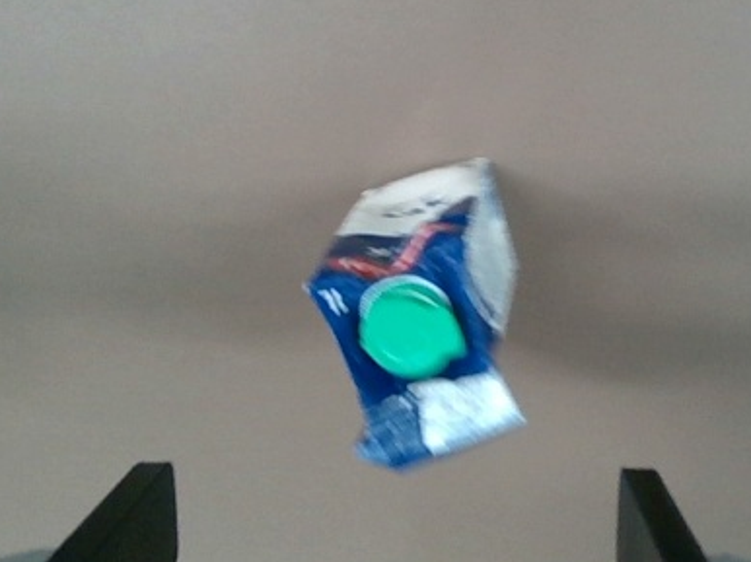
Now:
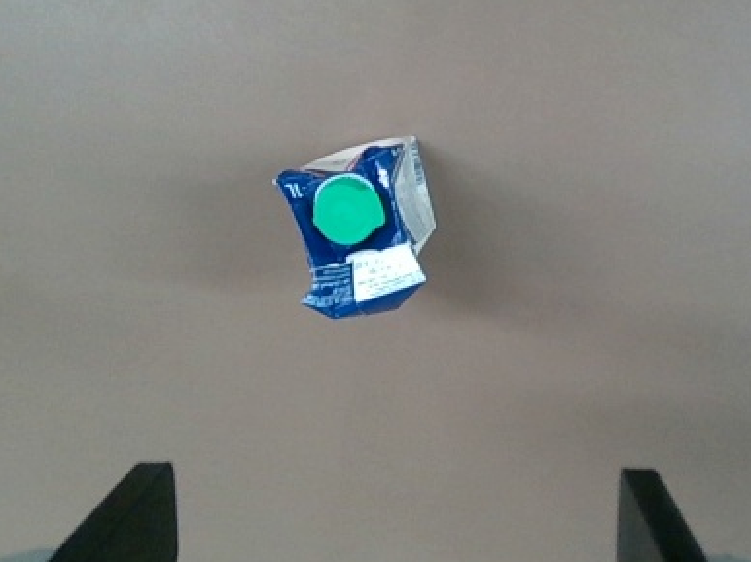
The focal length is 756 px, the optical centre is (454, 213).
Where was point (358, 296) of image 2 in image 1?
[429, 440]
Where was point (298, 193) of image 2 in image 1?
[340, 305]
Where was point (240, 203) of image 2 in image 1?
[274, 248]
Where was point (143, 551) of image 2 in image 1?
on the gripper
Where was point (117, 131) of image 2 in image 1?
[123, 169]
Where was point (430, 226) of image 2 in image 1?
[510, 270]
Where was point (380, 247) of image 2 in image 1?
[454, 376]
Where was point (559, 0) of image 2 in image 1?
out of view
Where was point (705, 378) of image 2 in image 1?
out of view
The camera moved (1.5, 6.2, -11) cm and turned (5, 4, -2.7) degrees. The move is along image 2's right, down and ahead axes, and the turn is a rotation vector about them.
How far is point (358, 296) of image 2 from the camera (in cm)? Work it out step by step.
Match in image 1: (429, 440)
Lens distortion: small
Corrected for the turn = (429, 440) rotated by (-5, -4, 2.7) degrees = (362, 513)
Parallax in y = 513 - 296 = 217 px
Pixels from centre = 513 - 213 = 300 px
Depth = (focal length * move down - pixels from centre * move ahead) / parallax = (756 * 6.2 - 300 * (-11)) / 217 = (4687.2 - (-3300)) / 217 = 7987.2 / 217 = 36.8 cm
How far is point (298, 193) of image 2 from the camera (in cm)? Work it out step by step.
Match in image 1: (340, 305)
Lens distortion: small
Corrected for the turn = (340, 305) rotated by (-5, -4, 2.7) degrees = (277, 368)
Parallax in y = 368 - 193 = 175 px
Pixels from centre = 368 - 213 = 155 px
Depth = (focal length * move down - pixels from centre * move ahead) / parallax = (756 * 6.2 - 155 * (-11)) / 175 = (4687.2 - (-1705)) / 175 = 6392.2 / 175 = 36.5 cm
